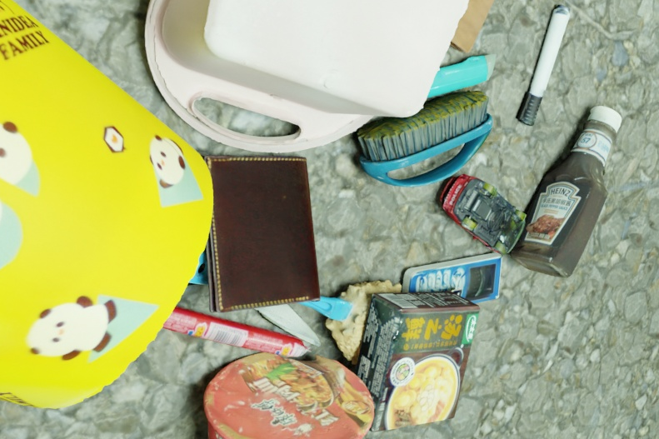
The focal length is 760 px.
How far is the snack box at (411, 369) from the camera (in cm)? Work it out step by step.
Endpoints: (418, 292), (418, 425)
True size ~ 12.3 cm
Size in pixels = 425 - 292 = 133 px
Distance from the camera = focal length * true size / size in pixels = 760 * 12.3 / 133 = 70.3 cm
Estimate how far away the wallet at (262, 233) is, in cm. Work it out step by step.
Endpoints: (260, 155), (260, 307)
True size ~ 12.1 cm
Size in pixels = 307 - 155 = 152 px
Distance from the camera = focal length * true size / size in pixels = 760 * 12.1 / 152 = 60.5 cm
